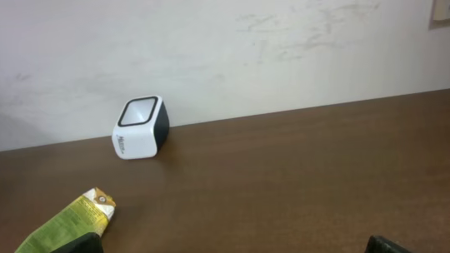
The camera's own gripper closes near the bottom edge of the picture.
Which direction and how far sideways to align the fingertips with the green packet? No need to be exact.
0.19m left
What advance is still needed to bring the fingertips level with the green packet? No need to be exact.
0.20m
